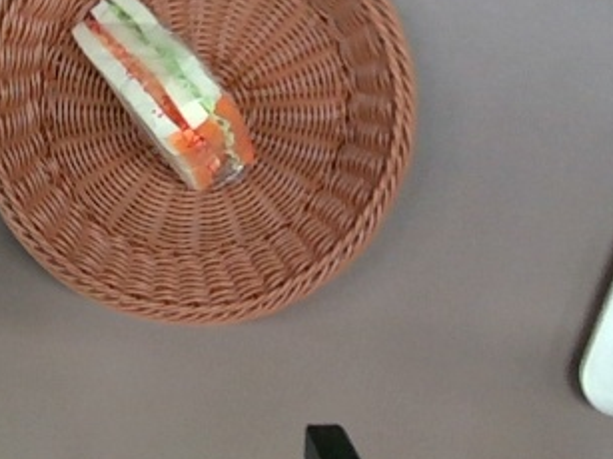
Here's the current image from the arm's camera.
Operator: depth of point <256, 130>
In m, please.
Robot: about 0.549 metres
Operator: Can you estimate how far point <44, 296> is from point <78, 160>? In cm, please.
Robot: about 11.7 centimetres
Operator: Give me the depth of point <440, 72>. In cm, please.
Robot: about 57.2 centimetres
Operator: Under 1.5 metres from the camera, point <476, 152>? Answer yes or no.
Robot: yes
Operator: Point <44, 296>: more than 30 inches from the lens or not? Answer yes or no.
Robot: no
